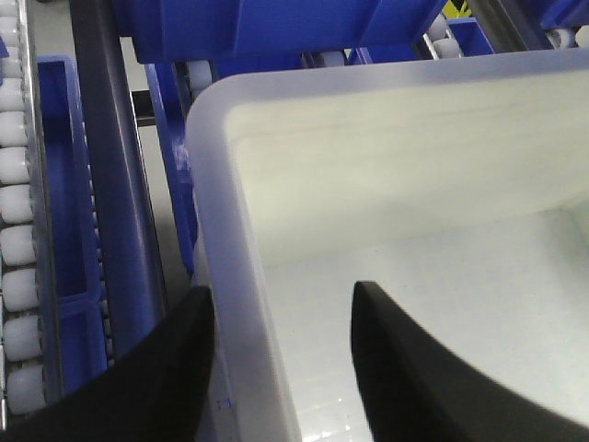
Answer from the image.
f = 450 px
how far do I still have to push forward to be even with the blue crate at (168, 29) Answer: Measured along the approach axis, the fingertips are short of the blue crate at (168, 29) by 34.1 cm.
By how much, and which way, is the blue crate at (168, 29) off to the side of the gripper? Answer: For the fingers to line up with the blue crate at (168, 29), the hand should shift 9.8 cm left.
